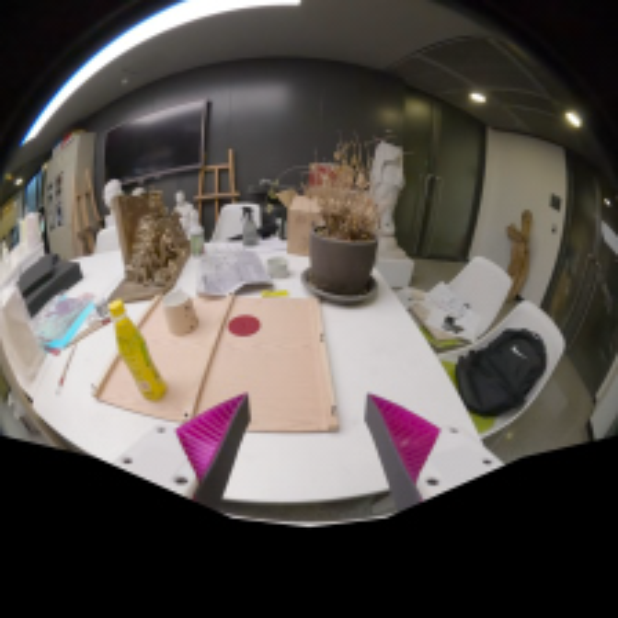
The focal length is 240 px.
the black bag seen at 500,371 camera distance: 28.0 in
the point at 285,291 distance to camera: 32.3 in
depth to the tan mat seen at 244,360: 21.5 in
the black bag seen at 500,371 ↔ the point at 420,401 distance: 23.0 in
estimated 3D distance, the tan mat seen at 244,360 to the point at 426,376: 17.5 in
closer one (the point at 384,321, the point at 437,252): the point at 384,321
